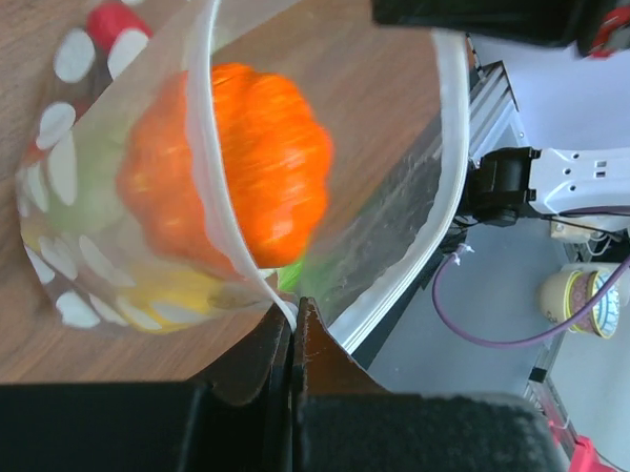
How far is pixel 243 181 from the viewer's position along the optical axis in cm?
15.4

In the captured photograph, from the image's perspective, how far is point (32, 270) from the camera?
0.942ft

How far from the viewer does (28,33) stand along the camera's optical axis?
0.926 feet

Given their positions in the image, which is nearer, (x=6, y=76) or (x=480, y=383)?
(x=6, y=76)

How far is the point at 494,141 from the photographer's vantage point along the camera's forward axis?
0.691 m

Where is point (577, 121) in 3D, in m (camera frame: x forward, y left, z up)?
(0.682, -0.447, 0.195)

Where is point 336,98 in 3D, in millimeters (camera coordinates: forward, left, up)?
(465, -24, 157)

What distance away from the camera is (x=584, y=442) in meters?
0.902

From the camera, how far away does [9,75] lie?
27.6 cm

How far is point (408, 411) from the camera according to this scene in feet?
0.110

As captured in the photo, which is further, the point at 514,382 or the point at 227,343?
the point at 514,382

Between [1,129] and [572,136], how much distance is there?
0.797 m

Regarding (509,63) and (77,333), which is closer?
(77,333)

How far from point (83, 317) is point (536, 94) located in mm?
745

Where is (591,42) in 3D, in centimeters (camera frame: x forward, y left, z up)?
(14.8, -10.2, 7.1)

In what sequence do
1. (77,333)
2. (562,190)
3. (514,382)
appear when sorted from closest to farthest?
(77,333) → (562,190) → (514,382)

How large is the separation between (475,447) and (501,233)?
0.745m

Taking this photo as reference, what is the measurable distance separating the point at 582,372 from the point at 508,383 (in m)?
0.292

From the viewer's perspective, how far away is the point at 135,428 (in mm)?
32

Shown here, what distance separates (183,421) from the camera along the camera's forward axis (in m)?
0.033

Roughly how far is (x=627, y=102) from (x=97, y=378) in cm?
78.4

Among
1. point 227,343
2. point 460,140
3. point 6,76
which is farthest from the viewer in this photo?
point 227,343

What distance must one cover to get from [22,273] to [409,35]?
0.516 metres
